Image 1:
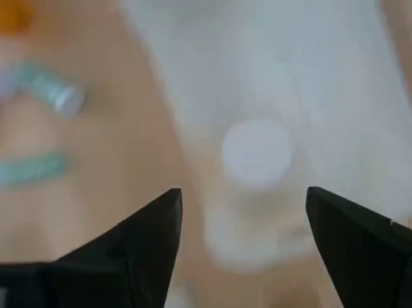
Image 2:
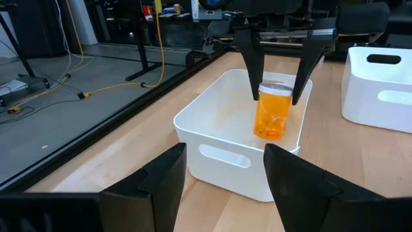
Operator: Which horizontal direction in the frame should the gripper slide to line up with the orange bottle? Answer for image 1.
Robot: left
